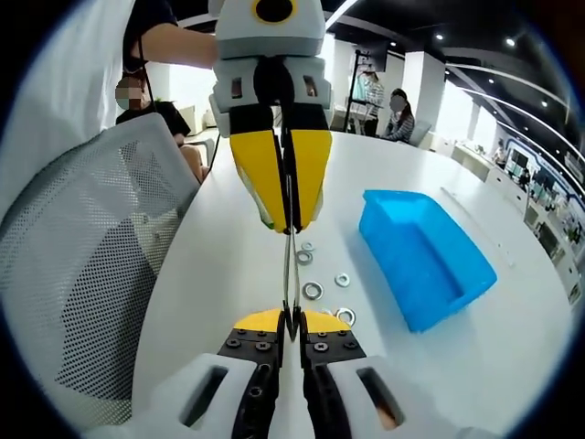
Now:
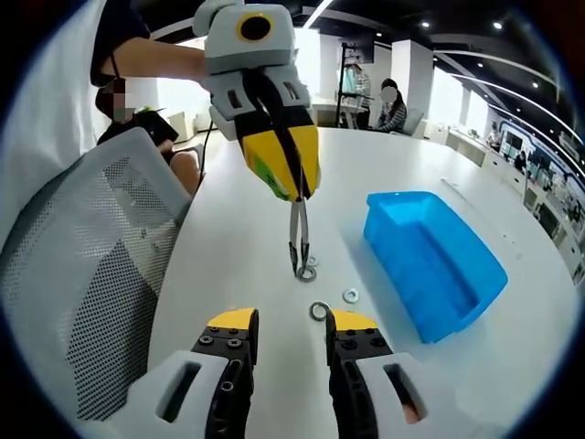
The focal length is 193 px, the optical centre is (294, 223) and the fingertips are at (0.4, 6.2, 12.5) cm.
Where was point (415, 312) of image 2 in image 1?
[403, 301]
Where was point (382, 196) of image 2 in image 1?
[378, 192]
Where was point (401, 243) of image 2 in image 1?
[395, 239]
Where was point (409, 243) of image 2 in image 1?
[403, 240]
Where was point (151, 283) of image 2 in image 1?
[150, 264]
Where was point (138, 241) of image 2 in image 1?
[140, 226]
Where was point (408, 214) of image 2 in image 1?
[404, 214]
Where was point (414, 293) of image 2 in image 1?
[403, 284]
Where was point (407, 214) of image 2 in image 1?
[403, 214]
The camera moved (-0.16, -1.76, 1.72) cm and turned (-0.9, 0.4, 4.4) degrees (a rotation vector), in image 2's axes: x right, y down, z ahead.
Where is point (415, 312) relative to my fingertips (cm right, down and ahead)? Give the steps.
In image 1: (403, 301)
Lens distortion: too large to triangulate
Estimated depth ≈ 13.4 cm
Right of the camera ≈ 10.8 cm
Down from the camera ≈ 7.9 cm
Offset = (right, down, depth) − fingertips = (10.8, 7.9, 13.4) − (0.4, 6.2, 12.5) = (10.4, 1.7, 0.9) cm
Between the fingers? no
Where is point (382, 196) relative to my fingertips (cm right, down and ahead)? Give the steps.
In image 1: (378, 192)
Lens distortion: too large to triangulate
Estimated depth ≈ 20.2 cm
Right of the camera ≈ 10.0 cm
Down from the camera ≈ -3.2 cm
Offset = (right, down, depth) − fingertips = (10.0, -3.2, 20.2) − (0.4, 6.2, 12.5) = (9.6, -9.4, 7.7) cm
Between the fingers? no
